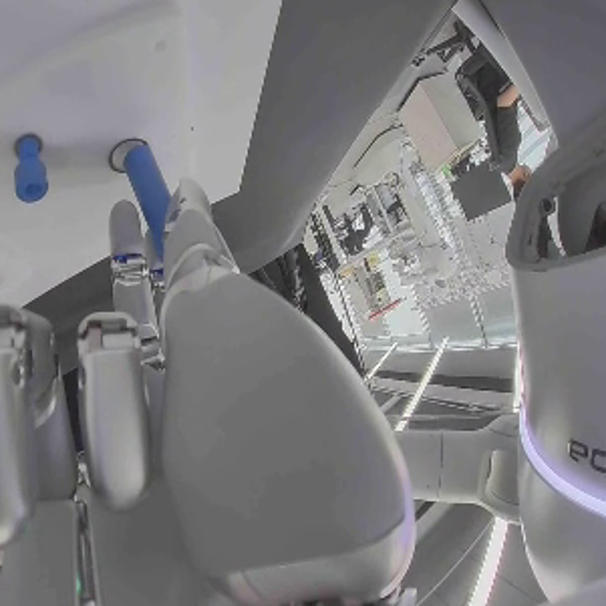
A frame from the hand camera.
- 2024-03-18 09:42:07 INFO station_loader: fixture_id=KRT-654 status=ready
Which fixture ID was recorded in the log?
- The log recorded the fixture ID KRT-654.
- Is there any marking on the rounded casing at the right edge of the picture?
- Yes, it has dark lettering that is partly cut off by the edge, along with a glowing pale purple band.
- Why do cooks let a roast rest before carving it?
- Resting lets the juices settle back through the meat, so less runs out when it is cut.
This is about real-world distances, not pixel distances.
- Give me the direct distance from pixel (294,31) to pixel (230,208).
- The distance is about 0.173 metres.
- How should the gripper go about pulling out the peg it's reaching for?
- It should pinch the peg firmly between its fingers and pull straight along the peg's length so it doesn't jam in the hole.
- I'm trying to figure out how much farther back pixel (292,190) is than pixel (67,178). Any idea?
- About 0.238 metres further away.
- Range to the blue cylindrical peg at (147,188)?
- 0.106 metres or so.
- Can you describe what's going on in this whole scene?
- A grey robotic hand is reaching toward a pale surface that has blue pegs sticking out of it. Other smooth robot parts are visible on the right, and a cluttered indoor space with strips of light can be seen in the background.
